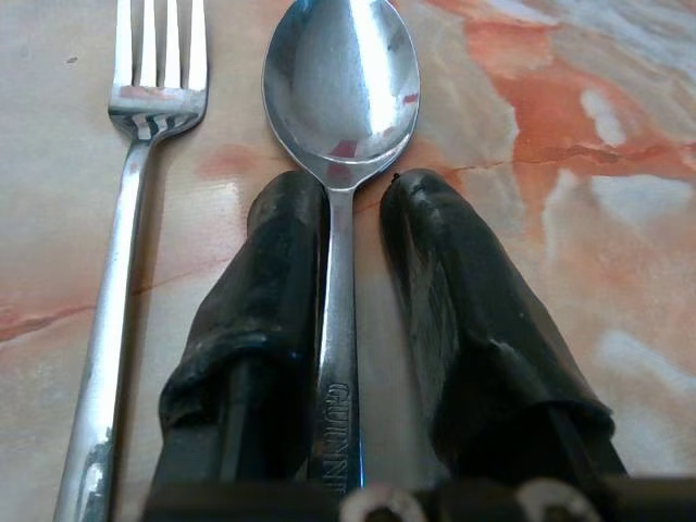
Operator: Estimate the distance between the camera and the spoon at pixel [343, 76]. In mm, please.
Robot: 122 millimeters
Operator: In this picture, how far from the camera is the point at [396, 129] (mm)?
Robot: 129 millimeters
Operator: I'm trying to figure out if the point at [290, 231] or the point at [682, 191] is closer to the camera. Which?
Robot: the point at [290, 231]
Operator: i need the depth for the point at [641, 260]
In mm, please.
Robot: 111 millimeters
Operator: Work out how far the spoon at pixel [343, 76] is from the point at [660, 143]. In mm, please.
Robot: 102 millimeters
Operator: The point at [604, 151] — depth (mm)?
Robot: 132 millimeters
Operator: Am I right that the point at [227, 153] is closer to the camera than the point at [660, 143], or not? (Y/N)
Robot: Y
